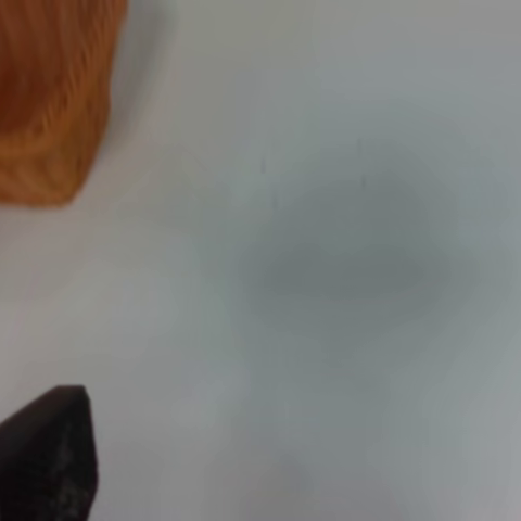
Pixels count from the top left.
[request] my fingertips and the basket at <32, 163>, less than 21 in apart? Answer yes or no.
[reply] yes
